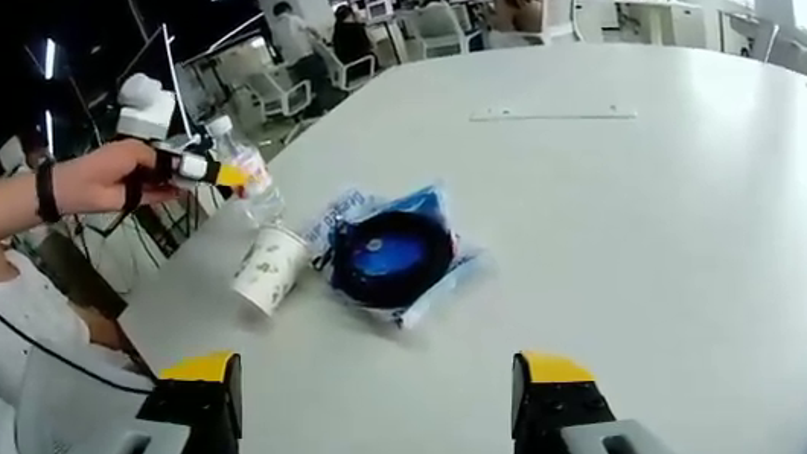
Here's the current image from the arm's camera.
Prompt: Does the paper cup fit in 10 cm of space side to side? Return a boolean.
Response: True

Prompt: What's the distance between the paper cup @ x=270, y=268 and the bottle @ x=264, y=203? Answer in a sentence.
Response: The paper cup @ x=270, y=268 and the bottle @ x=264, y=203 sit about 15.3 cm from each other.

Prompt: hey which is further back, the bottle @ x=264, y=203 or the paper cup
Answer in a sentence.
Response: Of the bottle @ x=264, y=203 and the paper cup, the one with the larger depth is the bottle.

